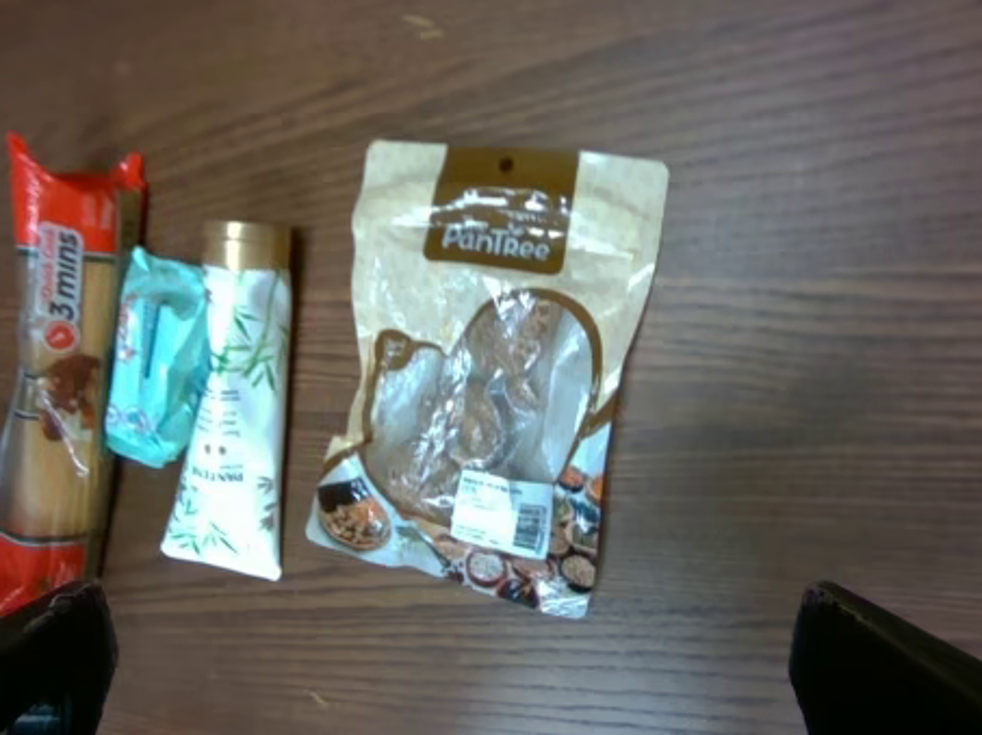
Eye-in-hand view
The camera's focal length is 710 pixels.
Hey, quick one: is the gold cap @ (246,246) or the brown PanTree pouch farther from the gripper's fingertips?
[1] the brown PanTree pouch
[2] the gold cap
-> 2
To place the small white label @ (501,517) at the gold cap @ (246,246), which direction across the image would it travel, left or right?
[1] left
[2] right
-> 1
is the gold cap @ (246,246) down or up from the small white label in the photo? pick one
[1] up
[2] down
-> 1
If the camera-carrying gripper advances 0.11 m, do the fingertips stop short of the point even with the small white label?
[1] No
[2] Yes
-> 2
